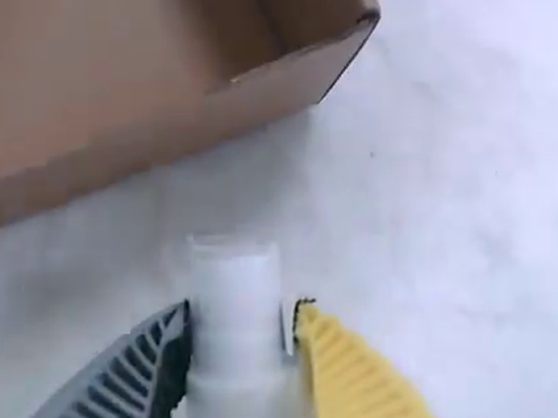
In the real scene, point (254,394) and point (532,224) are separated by 5.3 in, point to point.
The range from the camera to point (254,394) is 4.8 in.
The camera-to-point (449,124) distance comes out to 8.5 in.
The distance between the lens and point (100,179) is 7.1 in.
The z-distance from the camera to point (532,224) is 8.3 in.
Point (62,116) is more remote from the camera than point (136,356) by 3.5 in.
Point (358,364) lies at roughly 4.4 in from the camera.
